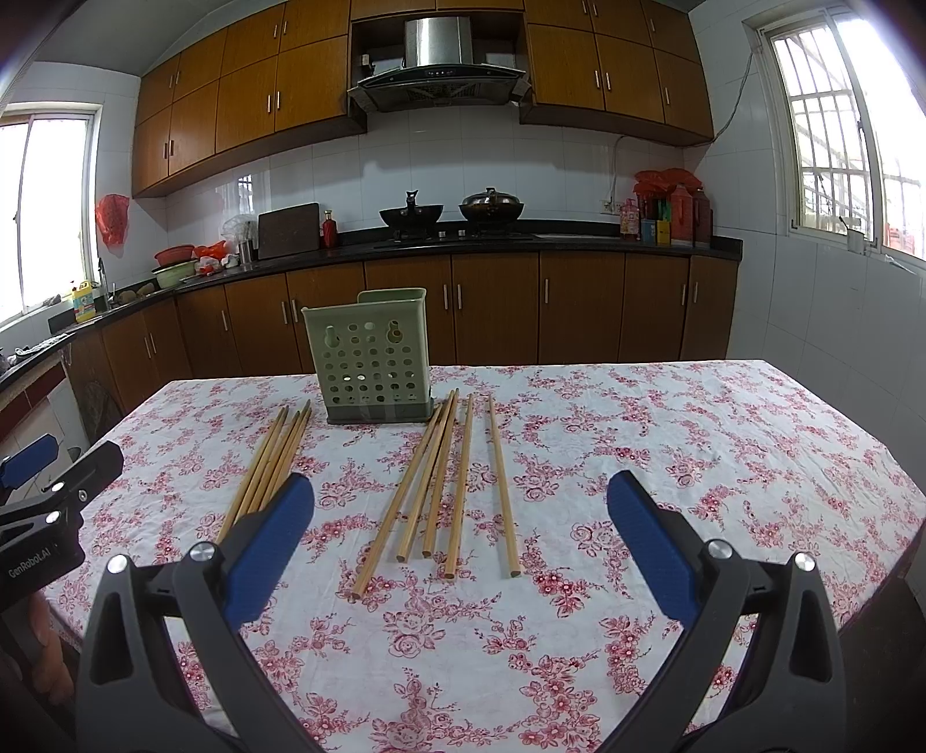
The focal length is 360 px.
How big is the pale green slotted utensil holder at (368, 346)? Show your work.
True size ≈ 15.5 cm
Opposite edges: (363, 291), (371, 422)
Apparent size = √((371 − 363)² + (422 − 291)²) = 131 px
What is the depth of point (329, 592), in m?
0.20
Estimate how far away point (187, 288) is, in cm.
141.8
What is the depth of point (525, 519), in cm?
26.4
